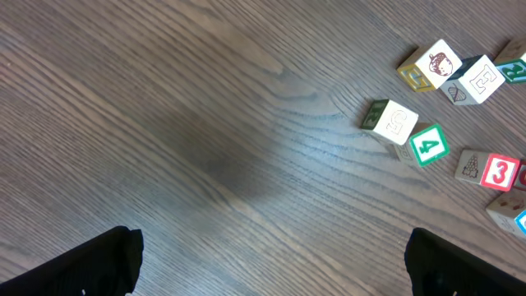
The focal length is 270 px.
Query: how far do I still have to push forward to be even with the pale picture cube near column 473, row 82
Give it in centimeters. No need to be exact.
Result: Approximately 16 centimeters.
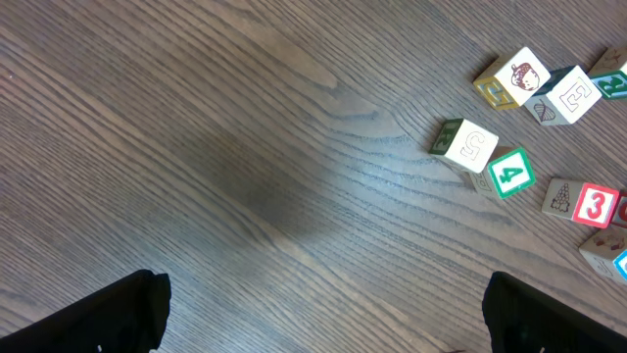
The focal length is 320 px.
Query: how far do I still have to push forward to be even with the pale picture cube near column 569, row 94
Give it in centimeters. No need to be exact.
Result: Approximately 16 centimeters.
